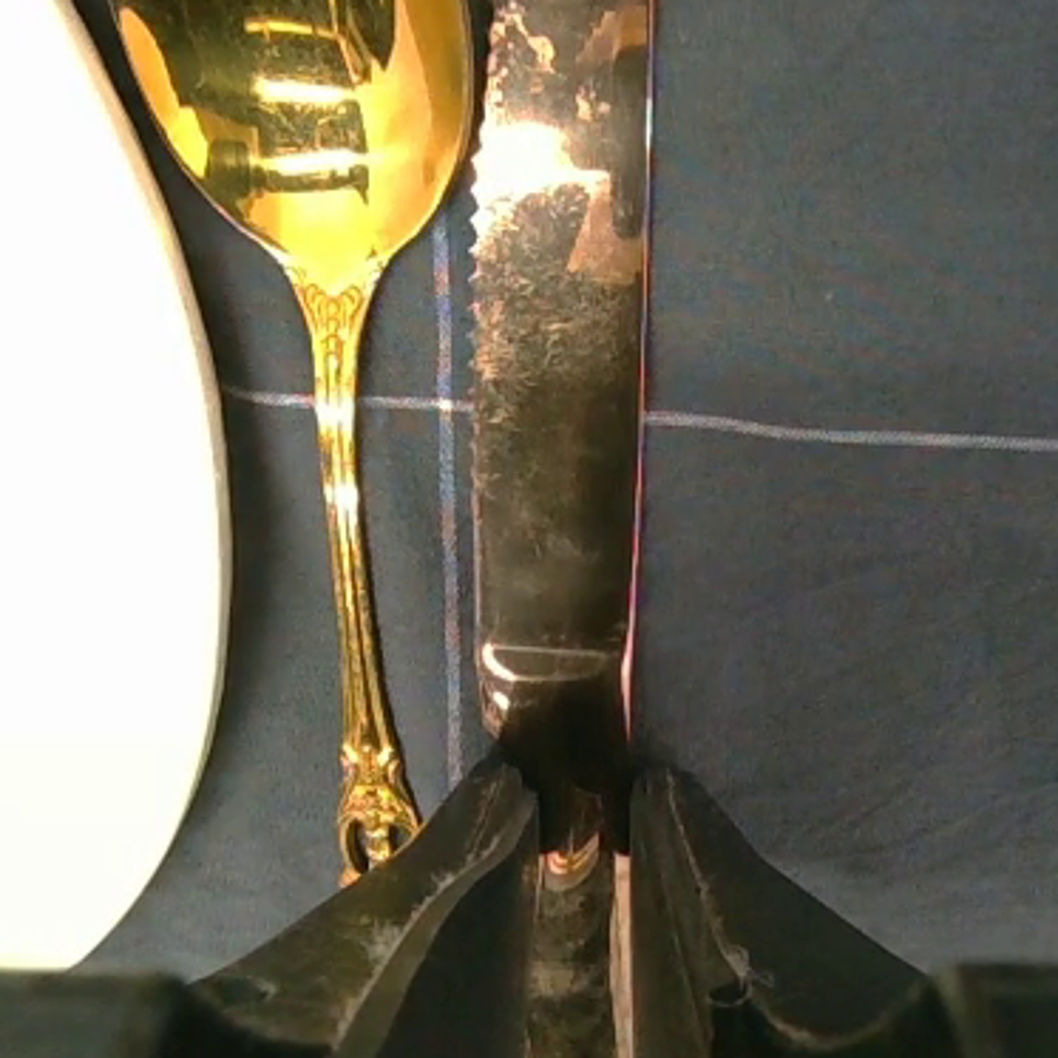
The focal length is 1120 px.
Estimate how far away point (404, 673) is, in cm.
14.5
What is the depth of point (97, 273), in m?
0.119
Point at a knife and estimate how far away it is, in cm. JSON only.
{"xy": [568, 92], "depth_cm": 10.9}
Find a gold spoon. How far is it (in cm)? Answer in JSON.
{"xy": [310, 97], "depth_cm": 10.3}
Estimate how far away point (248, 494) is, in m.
0.137
